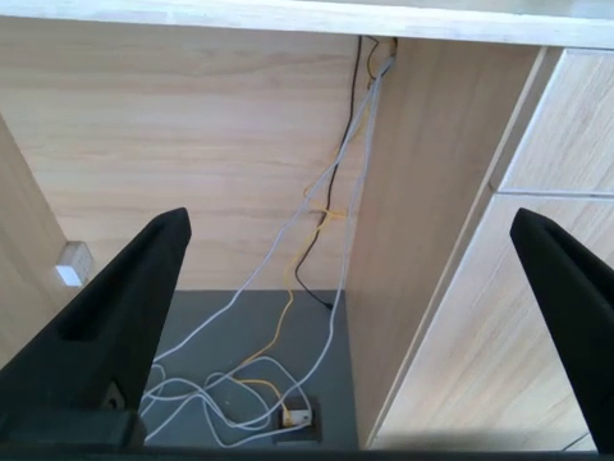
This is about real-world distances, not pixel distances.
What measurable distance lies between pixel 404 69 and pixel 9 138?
78.6 centimetres

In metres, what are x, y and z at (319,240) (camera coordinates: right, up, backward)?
(0.035, -0.027, -1.114)

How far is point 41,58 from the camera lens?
0.799 metres

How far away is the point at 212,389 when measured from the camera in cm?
107.1

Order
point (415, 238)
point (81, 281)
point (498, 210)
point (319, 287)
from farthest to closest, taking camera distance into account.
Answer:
point (319, 287), point (81, 281), point (415, 238), point (498, 210)

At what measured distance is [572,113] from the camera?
0.294m

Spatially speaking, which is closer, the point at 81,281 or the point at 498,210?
the point at 498,210

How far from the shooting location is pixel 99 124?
89.0 cm

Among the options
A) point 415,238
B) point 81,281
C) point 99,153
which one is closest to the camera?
point 415,238

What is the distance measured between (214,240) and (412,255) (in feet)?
2.150

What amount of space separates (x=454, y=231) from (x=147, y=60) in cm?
65.0

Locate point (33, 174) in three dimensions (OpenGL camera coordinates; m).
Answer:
(-0.595, 0.121, -0.974)

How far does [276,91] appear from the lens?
83.8 cm

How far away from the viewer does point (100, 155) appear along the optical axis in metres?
0.943

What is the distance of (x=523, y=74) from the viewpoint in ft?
1.002

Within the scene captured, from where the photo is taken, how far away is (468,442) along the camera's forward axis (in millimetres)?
813

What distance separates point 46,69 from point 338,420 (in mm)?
951

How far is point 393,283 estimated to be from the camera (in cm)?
68.3

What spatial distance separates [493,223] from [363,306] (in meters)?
0.601

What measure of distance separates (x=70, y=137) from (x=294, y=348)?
714 mm

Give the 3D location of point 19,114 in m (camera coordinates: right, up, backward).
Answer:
(-0.562, 0.227, -0.878)

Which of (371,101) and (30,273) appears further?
(30,273)

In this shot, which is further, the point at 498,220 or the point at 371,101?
the point at 371,101
